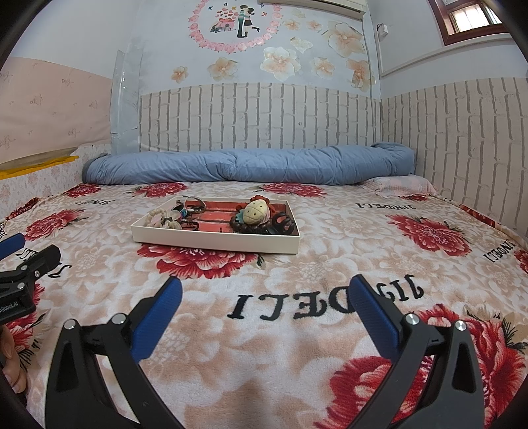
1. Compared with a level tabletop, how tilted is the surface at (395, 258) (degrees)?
0
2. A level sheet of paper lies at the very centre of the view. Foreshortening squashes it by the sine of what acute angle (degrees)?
20
